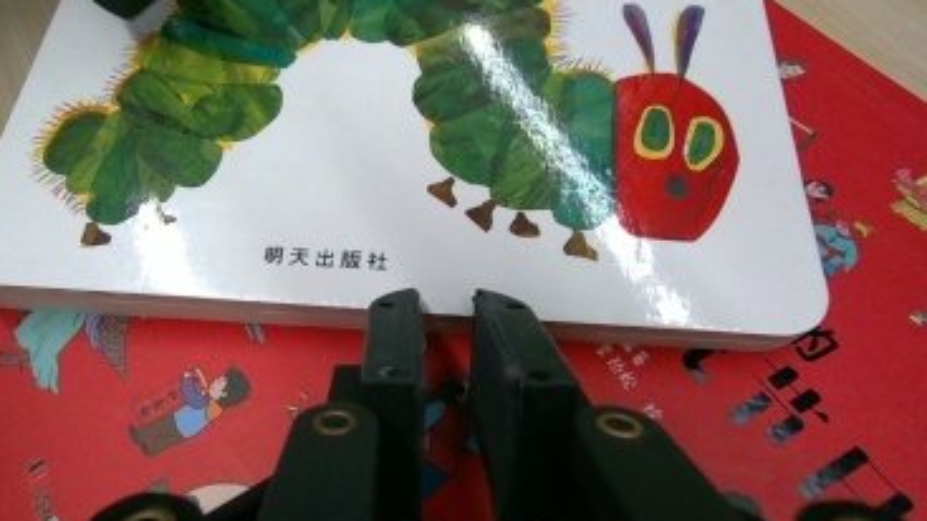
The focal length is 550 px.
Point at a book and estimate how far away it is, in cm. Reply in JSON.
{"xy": [251, 173], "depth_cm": 10.8}
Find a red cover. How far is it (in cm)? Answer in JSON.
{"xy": [794, 418], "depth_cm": 10.3}
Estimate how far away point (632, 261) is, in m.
0.10
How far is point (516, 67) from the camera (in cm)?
11.8
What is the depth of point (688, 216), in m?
0.10
